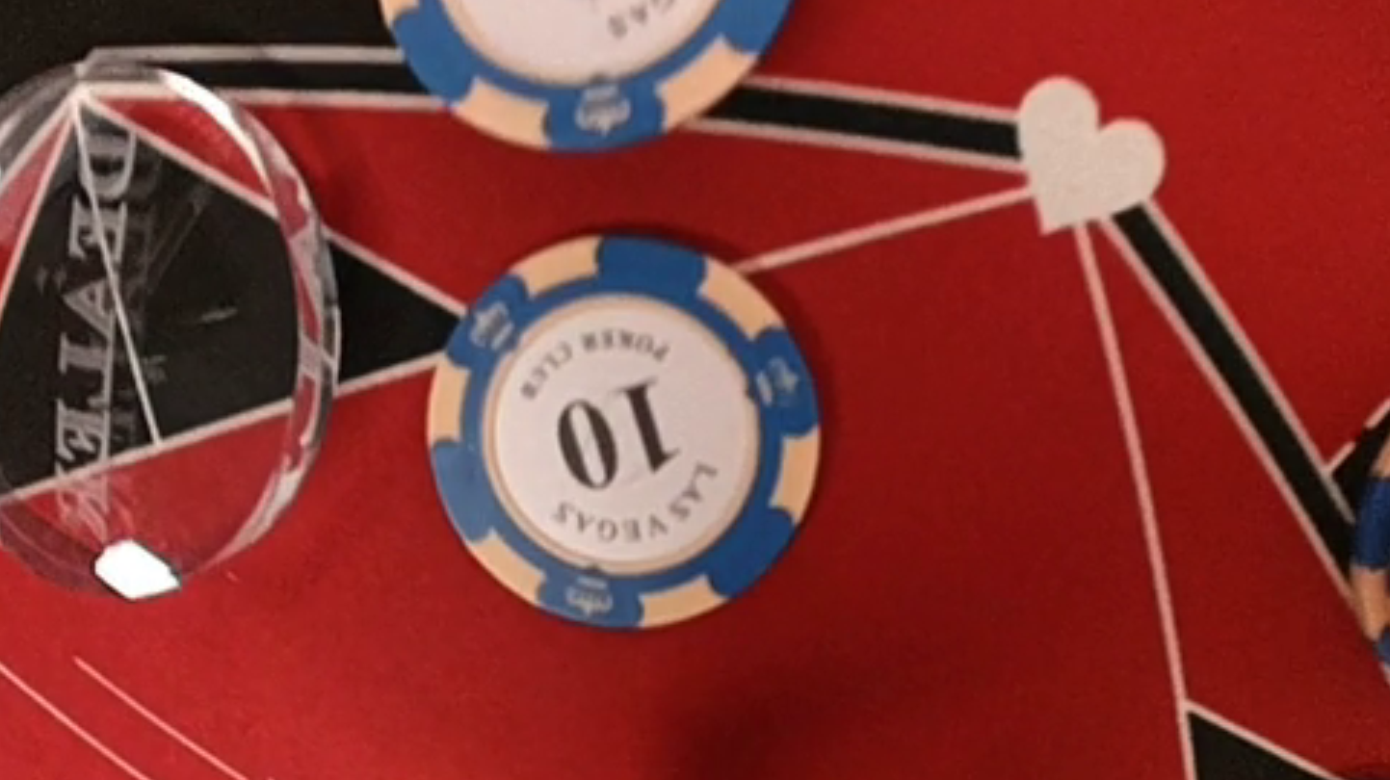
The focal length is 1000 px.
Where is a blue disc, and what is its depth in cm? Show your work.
Pixel: (622, 426)
Edge pixels: (449, 344), (798, 519)
Span in the image = √((798 - 449)² + (519 - 344)²) = 390 px
Physical span ≈ 3.9 cm
Depth = focal length × physical span / span in the image = 1000 × 3.9 / 390 = 10.0 cm
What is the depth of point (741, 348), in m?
0.10
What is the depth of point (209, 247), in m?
0.10
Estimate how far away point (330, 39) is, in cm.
9.9
